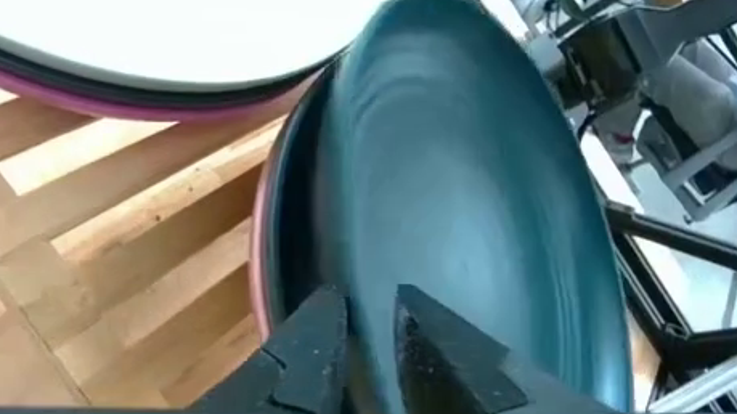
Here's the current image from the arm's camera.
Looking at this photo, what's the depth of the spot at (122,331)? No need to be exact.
about 15cm
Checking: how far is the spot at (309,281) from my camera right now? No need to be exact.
about 13cm
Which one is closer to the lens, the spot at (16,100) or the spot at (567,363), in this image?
the spot at (16,100)
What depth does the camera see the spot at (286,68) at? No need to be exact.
about 17cm
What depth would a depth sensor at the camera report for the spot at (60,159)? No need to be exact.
about 16cm
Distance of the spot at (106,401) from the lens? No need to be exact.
about 14cm
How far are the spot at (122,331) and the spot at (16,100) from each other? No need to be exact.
about 8cm
